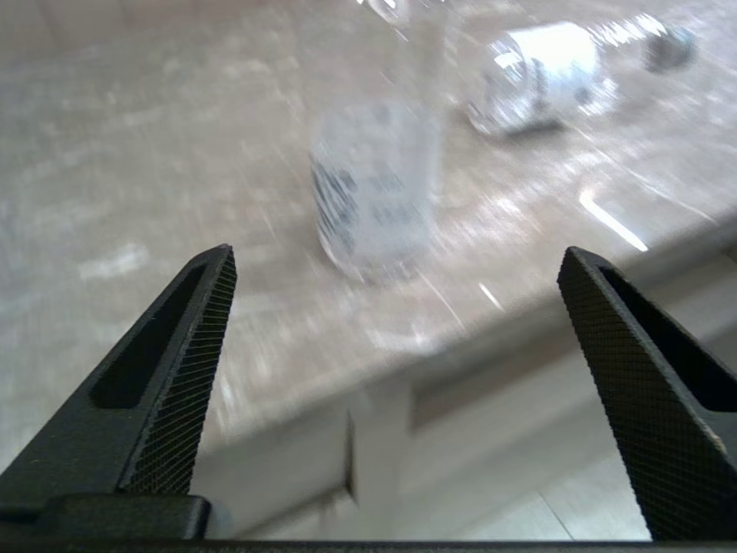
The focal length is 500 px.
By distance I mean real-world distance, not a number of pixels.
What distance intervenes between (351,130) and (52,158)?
266 mm

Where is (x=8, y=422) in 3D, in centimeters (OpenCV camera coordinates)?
(-16.3, 6.6, 21.8)

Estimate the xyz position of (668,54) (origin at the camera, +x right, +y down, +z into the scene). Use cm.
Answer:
(24.5, -18.1, 41.0)

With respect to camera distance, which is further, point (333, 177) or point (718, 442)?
point (333, 177)

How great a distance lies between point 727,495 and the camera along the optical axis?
66 millimetres

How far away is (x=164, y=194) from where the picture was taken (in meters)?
0.329

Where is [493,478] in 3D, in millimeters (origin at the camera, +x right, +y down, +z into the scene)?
(254, 413, 1012)

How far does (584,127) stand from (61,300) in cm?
37.3

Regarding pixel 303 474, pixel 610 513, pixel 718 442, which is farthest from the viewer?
pixel 610 513

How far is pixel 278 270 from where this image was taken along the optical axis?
0.282m

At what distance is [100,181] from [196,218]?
8.6 cm

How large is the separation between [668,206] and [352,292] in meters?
0.212

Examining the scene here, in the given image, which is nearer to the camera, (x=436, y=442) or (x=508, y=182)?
(x=508, y=182)

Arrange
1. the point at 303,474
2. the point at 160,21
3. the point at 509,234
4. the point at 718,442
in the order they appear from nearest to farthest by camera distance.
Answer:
the point at 718,442, the point at 509,234, the point at 303,474, the point at 160,21

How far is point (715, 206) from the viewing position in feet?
1.050

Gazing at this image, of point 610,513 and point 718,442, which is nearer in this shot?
point 718,442

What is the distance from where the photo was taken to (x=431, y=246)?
0.972 feet

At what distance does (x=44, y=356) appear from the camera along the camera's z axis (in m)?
0.242

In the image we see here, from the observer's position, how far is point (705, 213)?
316mm

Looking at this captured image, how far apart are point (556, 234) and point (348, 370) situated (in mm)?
155

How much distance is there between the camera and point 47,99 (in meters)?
0.418

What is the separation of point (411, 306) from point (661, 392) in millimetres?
186

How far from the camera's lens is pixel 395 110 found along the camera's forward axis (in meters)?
0.211
